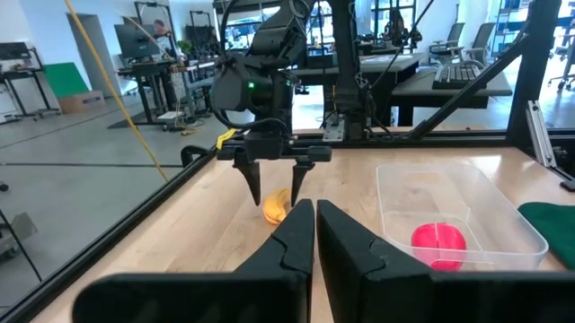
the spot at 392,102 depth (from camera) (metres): 1.05
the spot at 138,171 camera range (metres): 2.96
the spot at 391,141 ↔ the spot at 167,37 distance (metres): 4.39
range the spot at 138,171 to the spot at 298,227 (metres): 3.27
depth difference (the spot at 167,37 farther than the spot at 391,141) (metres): 3.46
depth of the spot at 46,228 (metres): 2.10
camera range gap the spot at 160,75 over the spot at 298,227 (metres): 4.40
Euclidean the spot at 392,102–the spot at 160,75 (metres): 4.33
